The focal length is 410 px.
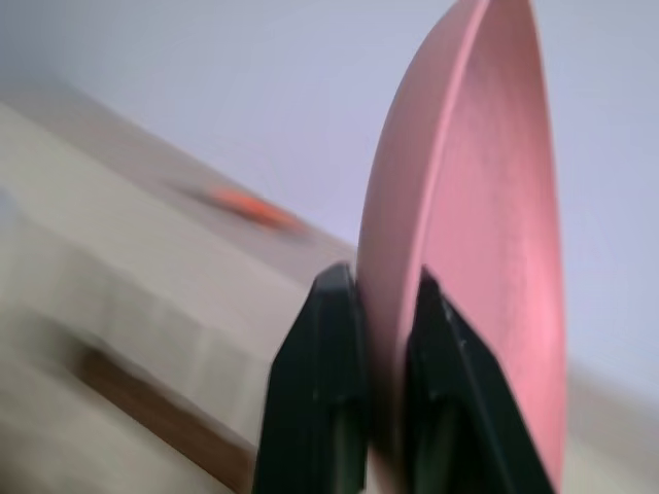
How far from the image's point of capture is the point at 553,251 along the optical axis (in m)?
0.212

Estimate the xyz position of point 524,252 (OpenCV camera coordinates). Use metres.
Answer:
(0.098, 0.002, 0.200)

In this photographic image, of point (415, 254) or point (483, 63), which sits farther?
point (483, 63)

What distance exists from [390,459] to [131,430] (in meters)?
0.262

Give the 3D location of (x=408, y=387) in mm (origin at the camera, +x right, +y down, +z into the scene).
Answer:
(13, 22, 64)

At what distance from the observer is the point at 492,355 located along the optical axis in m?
0.064

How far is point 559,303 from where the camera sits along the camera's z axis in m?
0.214

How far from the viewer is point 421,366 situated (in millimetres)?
60

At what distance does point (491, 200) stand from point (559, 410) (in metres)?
0.116

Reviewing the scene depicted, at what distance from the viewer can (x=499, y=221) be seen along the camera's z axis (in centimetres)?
18.6

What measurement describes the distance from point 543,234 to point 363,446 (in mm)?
183

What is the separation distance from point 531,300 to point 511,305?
18 mm

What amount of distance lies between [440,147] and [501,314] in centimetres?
14.0

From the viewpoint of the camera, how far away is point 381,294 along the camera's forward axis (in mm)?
69

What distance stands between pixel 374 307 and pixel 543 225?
17.1 centimetres

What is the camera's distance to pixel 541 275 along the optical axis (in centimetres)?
20.6

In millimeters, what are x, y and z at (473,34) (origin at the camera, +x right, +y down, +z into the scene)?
(27, -40, 75)

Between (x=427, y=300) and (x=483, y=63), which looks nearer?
(x=427, y=300)

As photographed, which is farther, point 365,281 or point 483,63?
point 483,63

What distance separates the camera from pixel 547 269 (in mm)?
209

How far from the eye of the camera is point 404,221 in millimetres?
67
